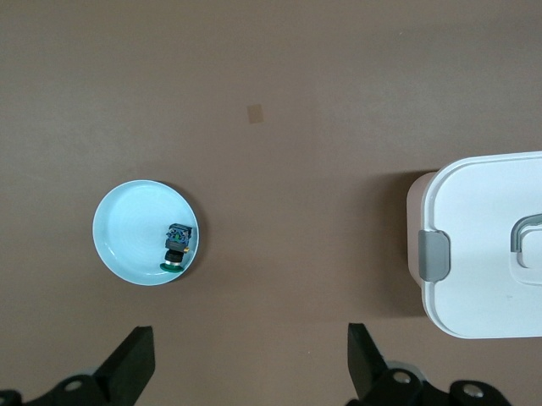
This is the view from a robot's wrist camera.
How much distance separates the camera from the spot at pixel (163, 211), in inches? The depth is 22 in.
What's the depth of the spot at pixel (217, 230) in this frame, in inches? 23 in.
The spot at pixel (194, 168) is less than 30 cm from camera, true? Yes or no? no
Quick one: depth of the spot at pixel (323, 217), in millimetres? 561 mm or so.
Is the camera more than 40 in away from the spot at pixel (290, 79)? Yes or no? no
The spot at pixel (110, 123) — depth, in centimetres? Roughly 55 cm from the viewpoint.
